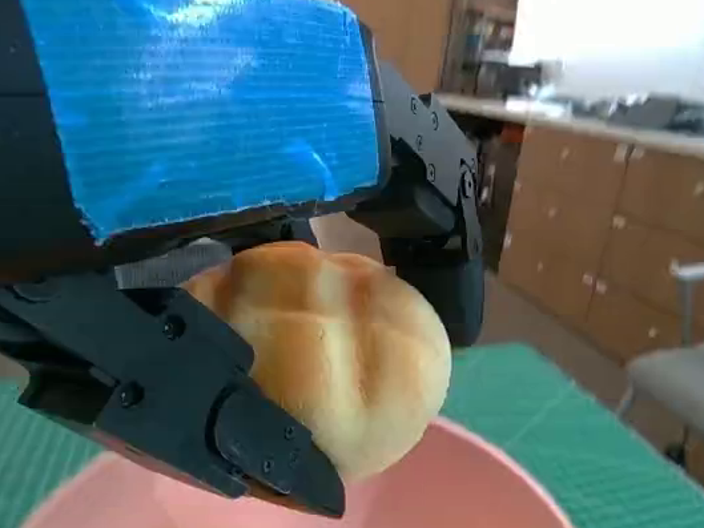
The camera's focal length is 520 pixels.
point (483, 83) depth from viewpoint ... 2.98 meters
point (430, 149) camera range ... 0.12 meters
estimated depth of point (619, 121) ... 1.95 meters
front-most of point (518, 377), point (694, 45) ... Point (518, 377)
